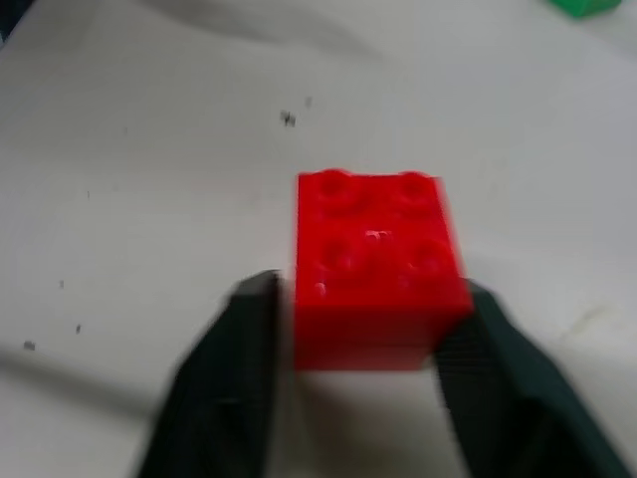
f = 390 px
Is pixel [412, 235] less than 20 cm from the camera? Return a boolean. true
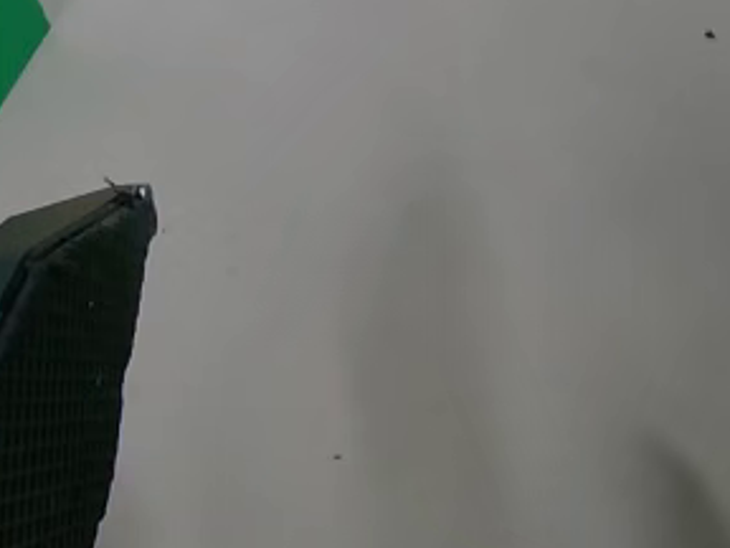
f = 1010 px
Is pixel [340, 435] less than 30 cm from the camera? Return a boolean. true
